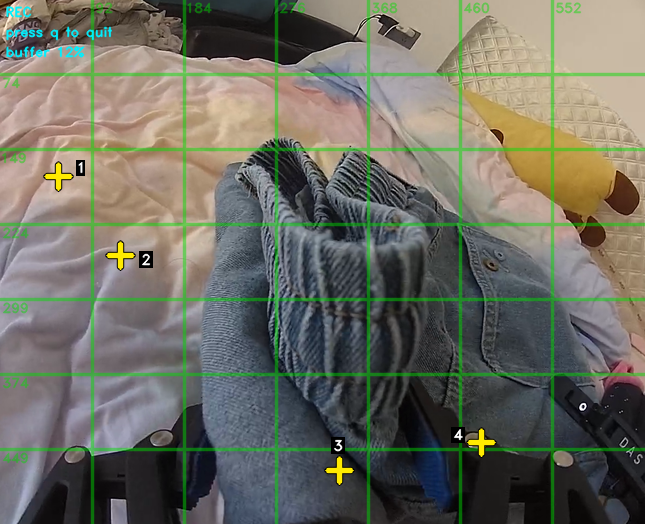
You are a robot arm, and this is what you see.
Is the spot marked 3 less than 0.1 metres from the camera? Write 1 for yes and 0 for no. 1
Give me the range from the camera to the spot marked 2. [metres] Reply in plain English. 0.164 metres or so.
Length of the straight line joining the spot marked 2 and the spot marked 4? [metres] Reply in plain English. Just about 0.199 metres.
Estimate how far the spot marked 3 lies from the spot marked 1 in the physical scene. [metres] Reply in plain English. Just about 0.246 metres.
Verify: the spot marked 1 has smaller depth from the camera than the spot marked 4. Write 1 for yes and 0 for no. 0
